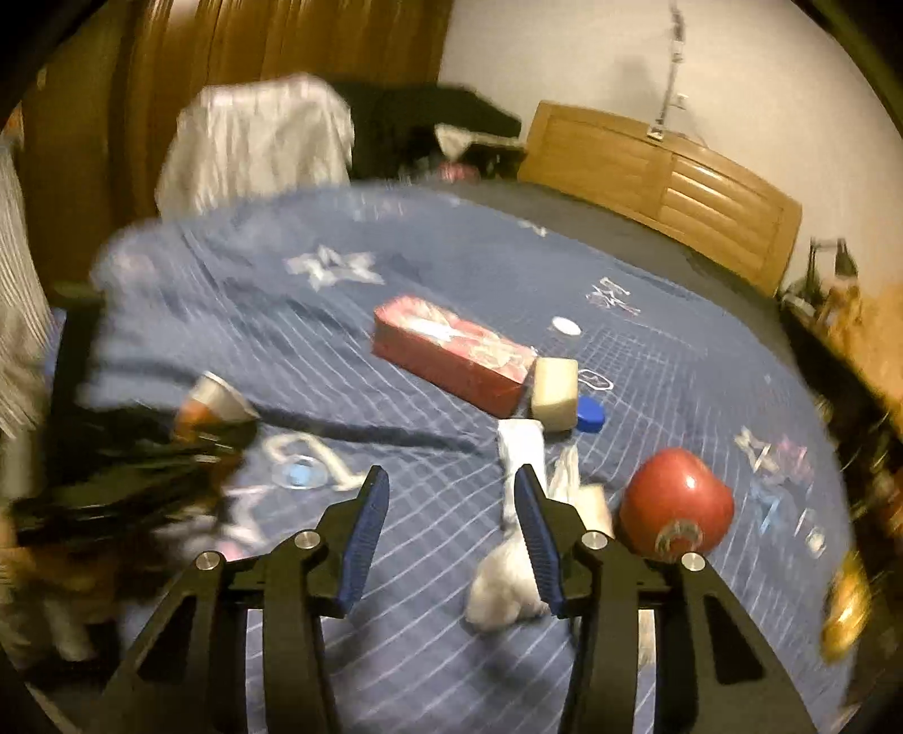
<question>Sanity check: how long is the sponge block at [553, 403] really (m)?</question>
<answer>Around 0.057 m</answer>
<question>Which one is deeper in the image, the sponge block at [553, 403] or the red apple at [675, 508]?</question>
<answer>The sponge block</answer>
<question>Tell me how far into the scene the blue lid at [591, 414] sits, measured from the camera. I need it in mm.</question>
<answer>Around 273 mm</answer>
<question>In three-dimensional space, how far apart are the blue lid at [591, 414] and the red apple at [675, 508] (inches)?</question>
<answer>Around 5.0 in</answer>
